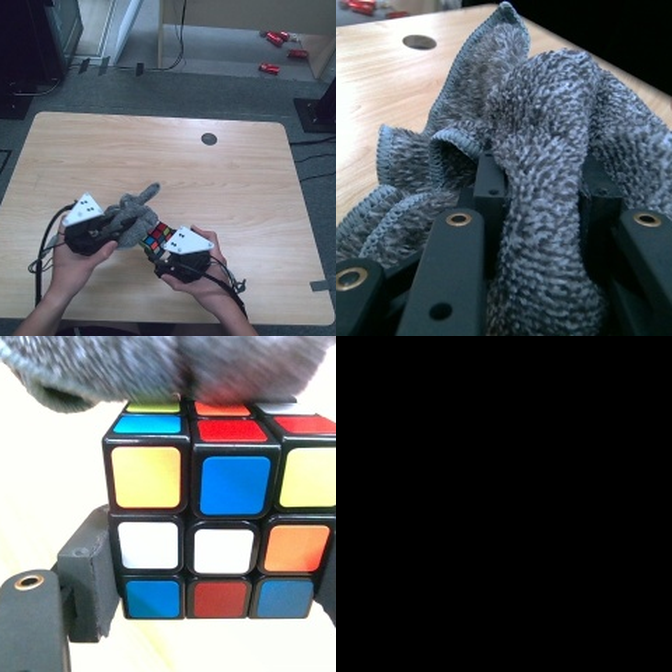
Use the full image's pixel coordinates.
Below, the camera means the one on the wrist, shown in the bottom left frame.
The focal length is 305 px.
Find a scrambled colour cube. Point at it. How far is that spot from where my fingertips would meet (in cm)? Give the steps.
Where the fingertips would meet: pixel (212, 521), depth: about 11.2 cm
Scrambled colour cube: pixel (231, 513), depth: about 7.3 cm
Forward = object depth - fingertip depth = 7.3 - 11.2 = -3.9 cm
Right of the fingertips: about 0.2 cm
Down from the fingertips: about -0.4 cm
Distance = sqrt(forward^2 + right^2 + down^2) = sqrt((-3.9)^2 + 0.2^2 + (-0.4)^2) = 3.9 cm
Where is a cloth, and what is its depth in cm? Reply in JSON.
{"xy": [173, 367], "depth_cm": 9.3}
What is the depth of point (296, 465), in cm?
6.8
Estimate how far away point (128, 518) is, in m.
0.074
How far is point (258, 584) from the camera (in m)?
0.083
